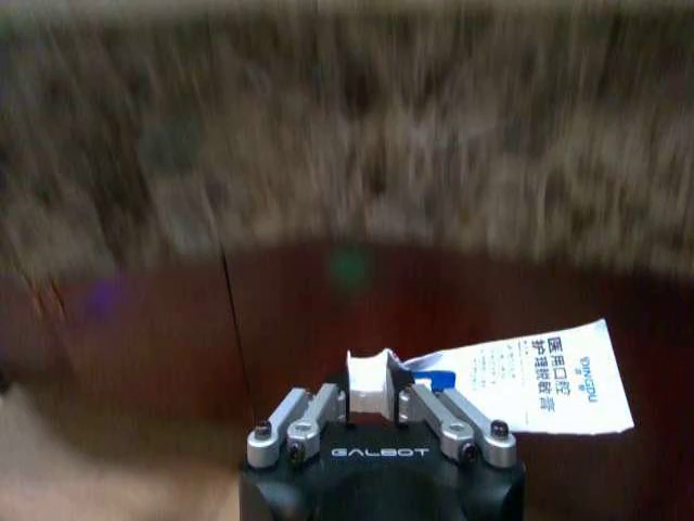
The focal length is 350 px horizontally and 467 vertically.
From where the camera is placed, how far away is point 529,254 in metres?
0.367
